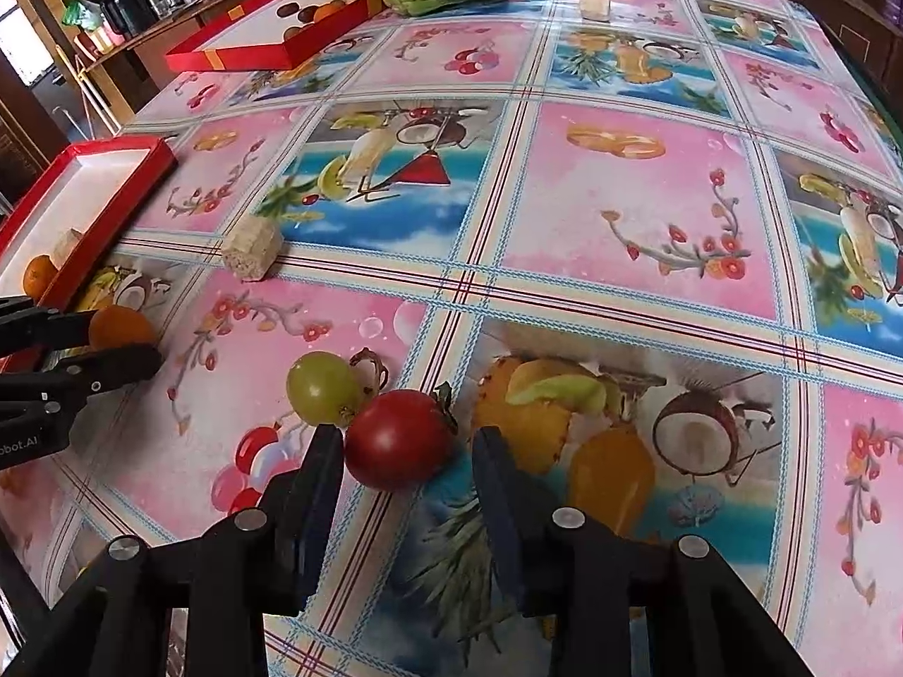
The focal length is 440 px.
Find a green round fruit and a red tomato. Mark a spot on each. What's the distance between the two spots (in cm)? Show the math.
Green round fruit: at (324, 387), depth: about 13.8 cm
Red tomato: at (401, 448), depth: about 11.0 cm
Difference across the image: about 2.8 cm
Depth difference = 13.8 - 11.0 = 2.8 cm
Distance = sqrt(difference across the image^2 + depth difference^2) = sqrt(2.8^2 + 2.8^2) = 4.0 cm
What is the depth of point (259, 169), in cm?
26.0
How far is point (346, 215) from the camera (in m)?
0.211
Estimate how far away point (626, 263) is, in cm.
15.8
